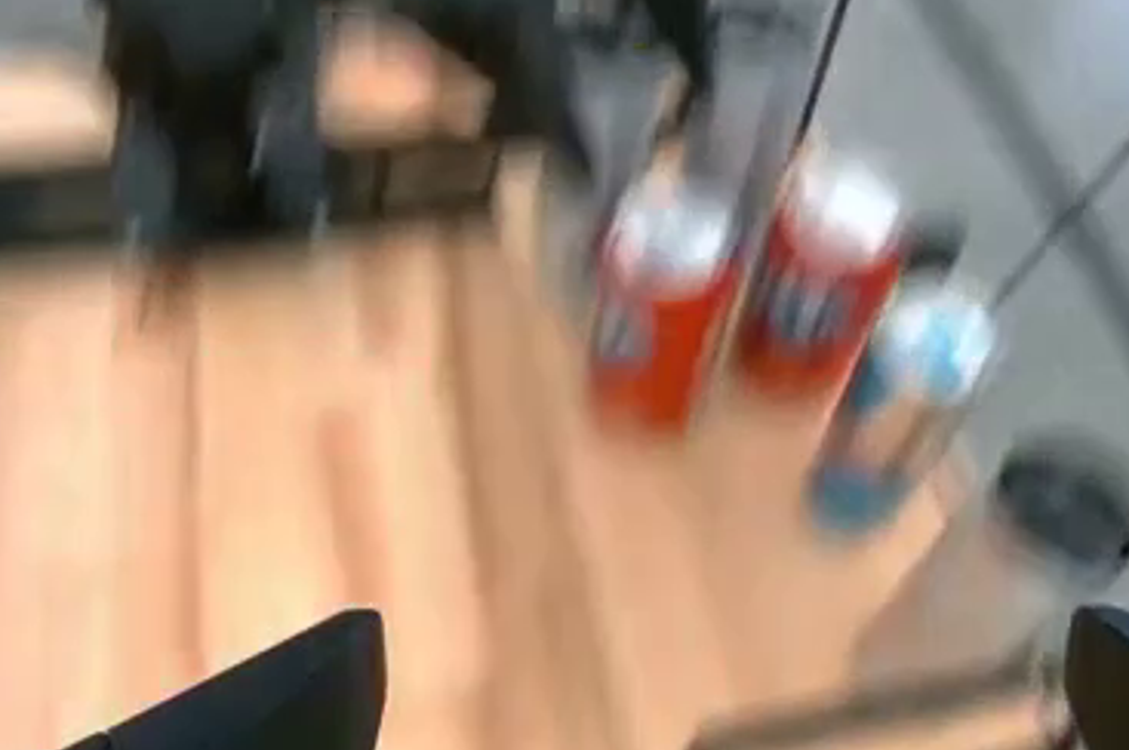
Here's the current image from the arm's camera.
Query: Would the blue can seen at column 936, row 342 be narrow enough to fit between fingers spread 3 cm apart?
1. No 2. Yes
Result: 1
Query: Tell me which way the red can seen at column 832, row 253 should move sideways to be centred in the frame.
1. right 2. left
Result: 2
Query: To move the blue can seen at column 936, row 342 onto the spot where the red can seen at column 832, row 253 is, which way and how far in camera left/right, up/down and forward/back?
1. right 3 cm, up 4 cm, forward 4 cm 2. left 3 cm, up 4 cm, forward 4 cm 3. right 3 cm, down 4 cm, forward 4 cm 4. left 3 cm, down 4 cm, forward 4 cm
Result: 2
